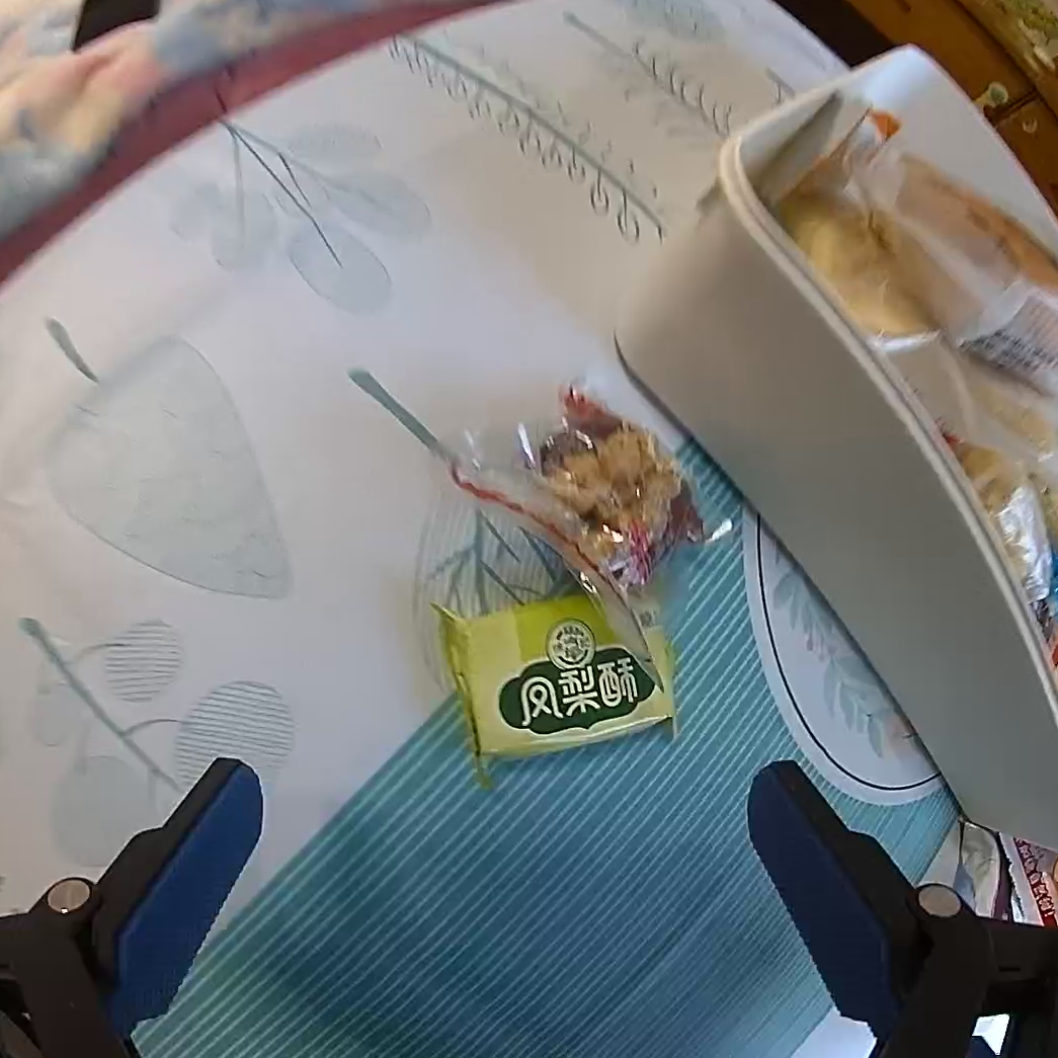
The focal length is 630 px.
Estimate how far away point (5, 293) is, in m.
0.14
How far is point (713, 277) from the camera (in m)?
0.13
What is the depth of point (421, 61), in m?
0.18
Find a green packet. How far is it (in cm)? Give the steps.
Pixel: (544, 678)
Edge pixels: (549, 599), (565, 748)
Span in pixels = √((565 − 549)² + (748 − 599)²) = 150 px
Physical span ≈ 3.9 cm
Distance = focal length × physical span ÷ span in pixels = 630 × 3.9 ÷ 150 = 16.4 cm
